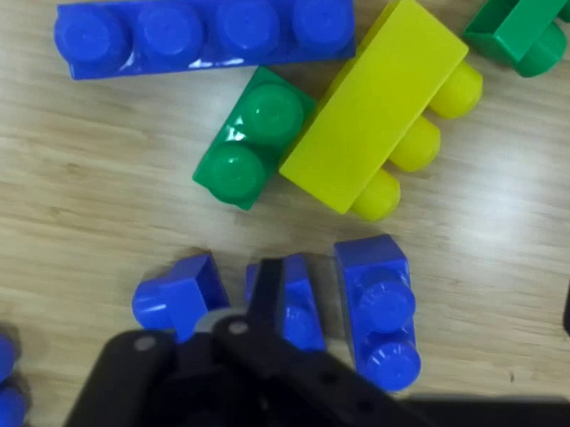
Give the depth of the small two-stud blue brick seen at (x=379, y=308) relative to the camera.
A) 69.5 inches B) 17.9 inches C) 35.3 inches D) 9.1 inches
D
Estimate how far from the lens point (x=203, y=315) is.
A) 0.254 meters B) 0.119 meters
A
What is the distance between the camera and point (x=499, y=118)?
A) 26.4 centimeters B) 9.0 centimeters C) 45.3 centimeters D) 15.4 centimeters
A
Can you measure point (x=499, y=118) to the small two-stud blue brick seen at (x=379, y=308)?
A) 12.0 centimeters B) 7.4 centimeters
A
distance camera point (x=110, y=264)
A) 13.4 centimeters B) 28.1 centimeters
B
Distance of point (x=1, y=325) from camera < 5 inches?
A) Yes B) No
B
